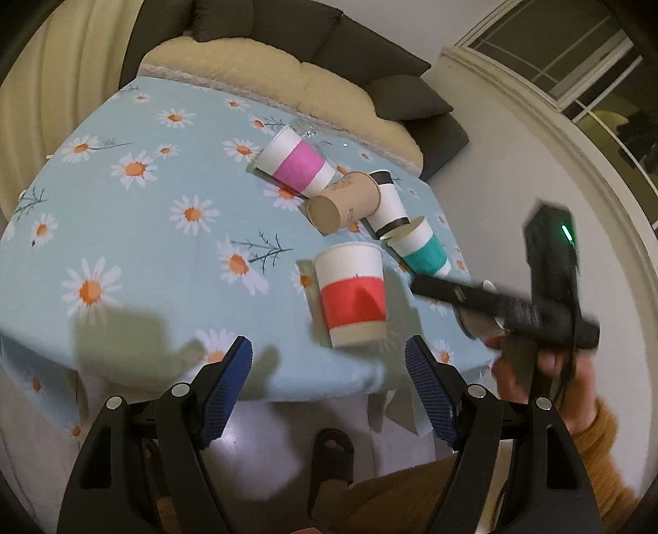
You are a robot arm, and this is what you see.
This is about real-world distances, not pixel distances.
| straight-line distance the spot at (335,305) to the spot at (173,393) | 0.174 meters. |
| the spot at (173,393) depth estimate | 0.068 meters. |
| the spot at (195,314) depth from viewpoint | 0.191 meters. |
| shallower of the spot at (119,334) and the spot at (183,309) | The spot at (119,334). |
